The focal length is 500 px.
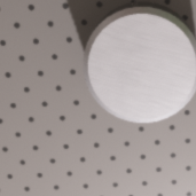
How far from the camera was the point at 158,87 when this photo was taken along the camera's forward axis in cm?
35.7

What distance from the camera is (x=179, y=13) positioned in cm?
37.4

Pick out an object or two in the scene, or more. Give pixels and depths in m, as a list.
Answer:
- can (142, 62): 0.353 m

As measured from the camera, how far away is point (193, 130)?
0.402 meters

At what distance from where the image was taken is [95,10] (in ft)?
1.247
